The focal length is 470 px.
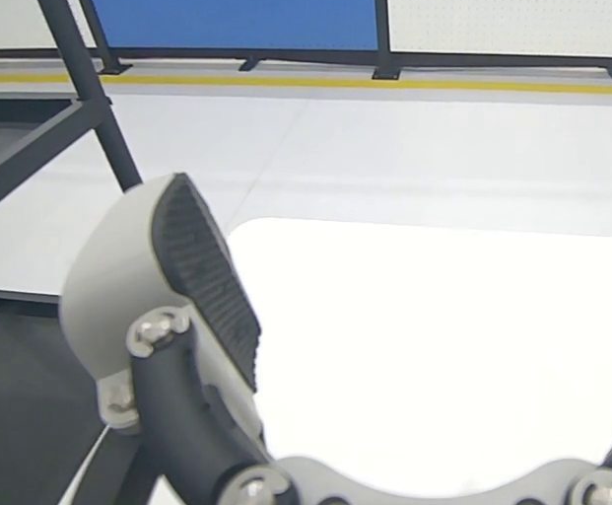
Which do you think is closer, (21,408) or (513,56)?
(21,408)

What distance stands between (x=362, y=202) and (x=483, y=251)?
113.0 cm

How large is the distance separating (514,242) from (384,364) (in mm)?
181

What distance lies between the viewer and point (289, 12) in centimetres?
219.4

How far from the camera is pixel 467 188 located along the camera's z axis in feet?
5.027

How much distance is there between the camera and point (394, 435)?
0.330m

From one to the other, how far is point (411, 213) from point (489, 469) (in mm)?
1223

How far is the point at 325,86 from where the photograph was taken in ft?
7.430

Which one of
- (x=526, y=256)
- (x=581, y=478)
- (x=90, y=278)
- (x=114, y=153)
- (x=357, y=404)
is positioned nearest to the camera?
(x=581, y=478)

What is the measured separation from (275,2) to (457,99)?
0.975 meters

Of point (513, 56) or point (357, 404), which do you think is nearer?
point (357, 404)

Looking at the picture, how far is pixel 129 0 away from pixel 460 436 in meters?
2.602

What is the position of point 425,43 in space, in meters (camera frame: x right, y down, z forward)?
(0.551, -1.008, 2.131)

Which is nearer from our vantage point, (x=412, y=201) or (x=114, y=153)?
(x=114, y=153)

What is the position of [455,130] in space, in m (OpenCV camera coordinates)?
(0.597, -0.494, 1.823)

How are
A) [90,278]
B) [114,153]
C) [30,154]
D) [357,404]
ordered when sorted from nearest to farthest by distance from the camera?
1. [90,278]
2. [357,404]
3. [30,154]
4. [114,153]

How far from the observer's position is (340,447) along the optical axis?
1.093 feet

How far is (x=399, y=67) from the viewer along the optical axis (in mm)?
2249

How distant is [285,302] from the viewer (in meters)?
0.437

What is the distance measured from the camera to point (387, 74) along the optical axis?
2275mm

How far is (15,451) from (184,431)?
0.694 meters

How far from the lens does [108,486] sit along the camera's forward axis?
0.086 m

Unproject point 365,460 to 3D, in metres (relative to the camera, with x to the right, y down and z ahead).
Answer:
(0.038, 0.135, 0.323)
